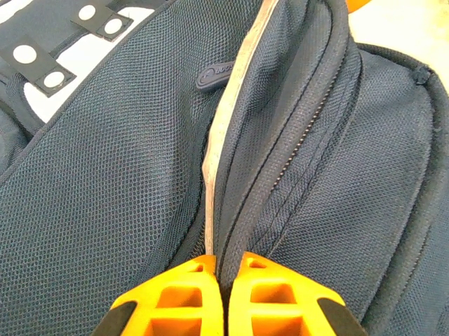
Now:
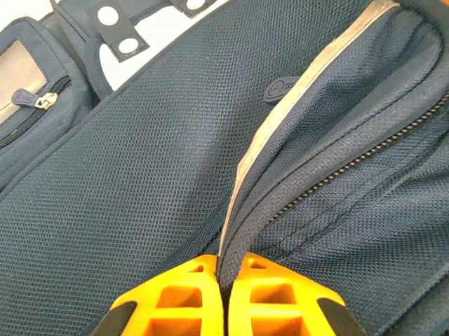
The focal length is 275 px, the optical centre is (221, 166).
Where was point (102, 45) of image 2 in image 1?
[26, 84]
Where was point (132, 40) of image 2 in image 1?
[56, 73]
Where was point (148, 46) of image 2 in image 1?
[75, 76]
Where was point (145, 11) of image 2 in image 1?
[67, 44]
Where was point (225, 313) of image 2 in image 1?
on the gripper
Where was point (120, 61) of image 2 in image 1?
[48, 96]
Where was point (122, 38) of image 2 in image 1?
[45, 73]
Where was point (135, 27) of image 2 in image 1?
[57, 60]
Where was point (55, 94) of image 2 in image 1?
out of view
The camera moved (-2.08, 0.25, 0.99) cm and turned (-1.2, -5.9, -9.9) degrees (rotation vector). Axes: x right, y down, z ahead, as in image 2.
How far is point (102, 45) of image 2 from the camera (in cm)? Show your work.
In image 1: (26, 84)
Lens distortion: small
With the camera's turn undone = (26, 84) rotated by (1.2, 5.9, 9.9) degrees = (81, 55)
Shift in x = 81 - 102 = -21 px
Pixels from centre = 81 - 221 = -140 px
Depth = (focal length * move right - pixels from centre * move ahead) / shift = (275 * (-2.08) - (-140) * 0.99) / (-21) = (-572 - (-138.6)) / (-21) = -433.4 / (-21) = 20.6 cm
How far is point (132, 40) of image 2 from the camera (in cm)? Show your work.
In image 1: (56, 73)
Lens distortion: small
With the camera's turn undone = (56, 73) rotated by (1.2, 5.9, 9.9) degrees = (109, 48)
Shift in x = 109 - 132 = -23 px
Pixels from centre = 109 - 221 = -112 px
Depth = (focal length * move right - pixels from centre * move ahead) / shift = (275 * (-2.08) - (-112) * 0.99) / (-23) = (-572 - (-110.88)) / (-23) = -461.12 / (-23) = 20.0 cm
